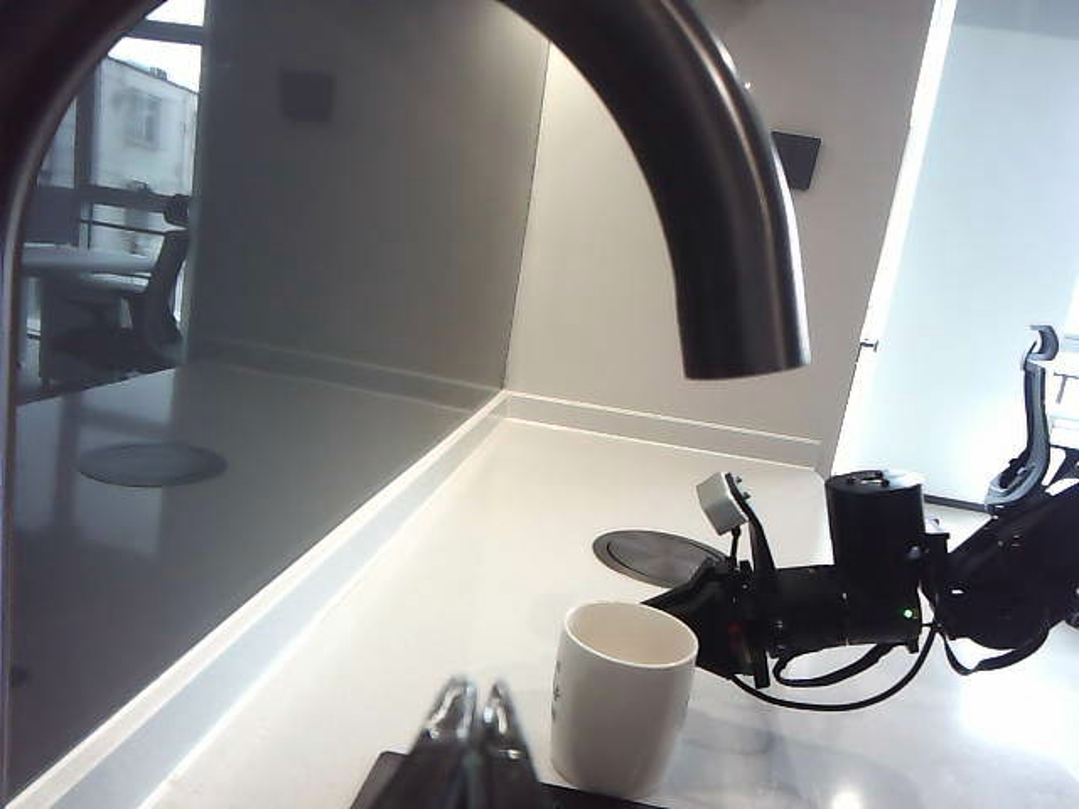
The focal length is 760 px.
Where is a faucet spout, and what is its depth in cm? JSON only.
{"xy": [649, 58], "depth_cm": 13.1}
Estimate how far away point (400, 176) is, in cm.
69.7
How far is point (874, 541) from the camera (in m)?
0.512
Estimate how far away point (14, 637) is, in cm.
33.2
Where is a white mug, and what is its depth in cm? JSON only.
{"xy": [616, 745], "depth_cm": 45.9}
